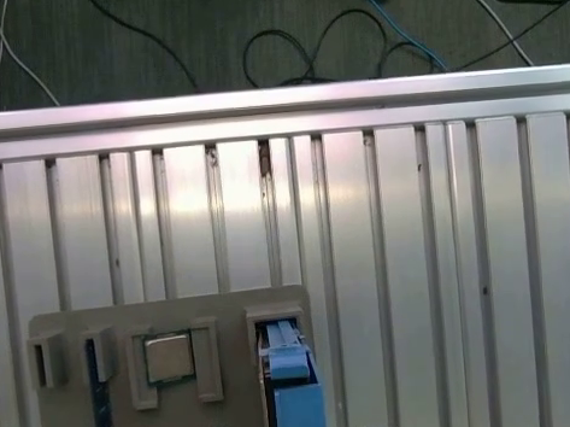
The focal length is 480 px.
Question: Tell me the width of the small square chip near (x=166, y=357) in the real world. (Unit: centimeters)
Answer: 3.3 cm

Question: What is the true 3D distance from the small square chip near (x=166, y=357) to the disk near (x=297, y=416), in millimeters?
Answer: 164 mm

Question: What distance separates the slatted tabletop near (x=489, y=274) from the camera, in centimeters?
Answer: 37.1 cm

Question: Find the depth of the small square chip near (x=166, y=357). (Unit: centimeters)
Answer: 34.3 cm

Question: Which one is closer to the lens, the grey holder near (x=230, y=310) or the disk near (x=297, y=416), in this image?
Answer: the disk

